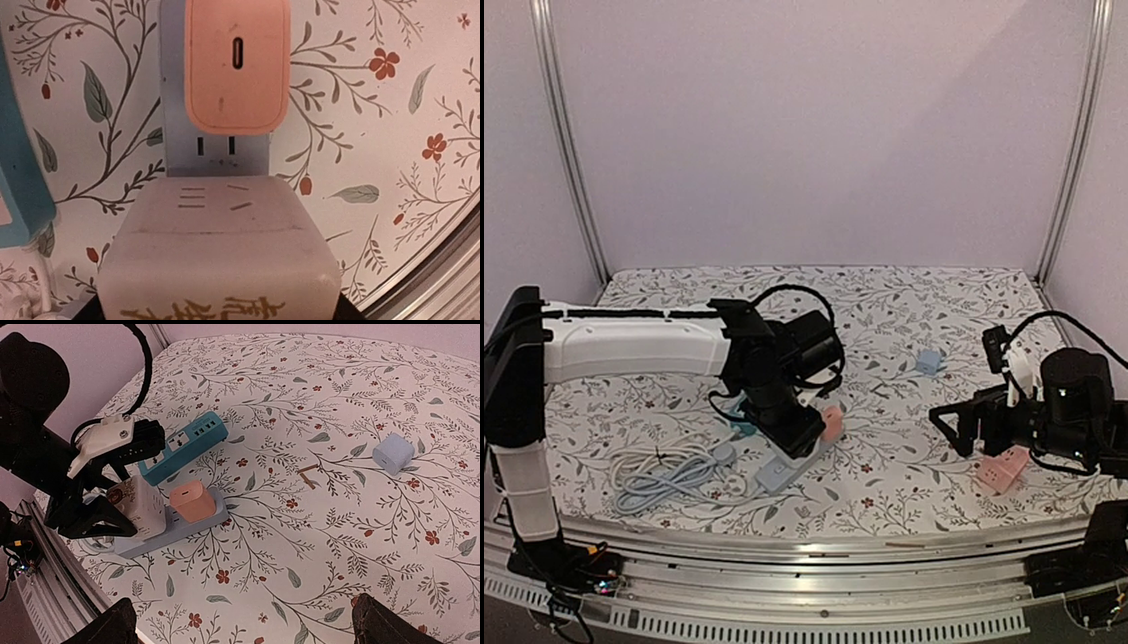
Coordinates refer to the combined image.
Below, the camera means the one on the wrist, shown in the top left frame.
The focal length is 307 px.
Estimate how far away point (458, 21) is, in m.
0.137
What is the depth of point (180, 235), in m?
0.071
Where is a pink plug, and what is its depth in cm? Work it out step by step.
Location: (236, 65)
Opposite edges: (186, 55), (289, 55)
Apparent size = 289 - 186 = 103 px
True size ≈ 2.7 cm
Distance from the camera = focal length * true size / apparent size = 307 * 2.7 / 103 = 8.0 cm
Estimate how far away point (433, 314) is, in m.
0.185
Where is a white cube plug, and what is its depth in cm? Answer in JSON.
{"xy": [217, 282], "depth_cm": 5.9}
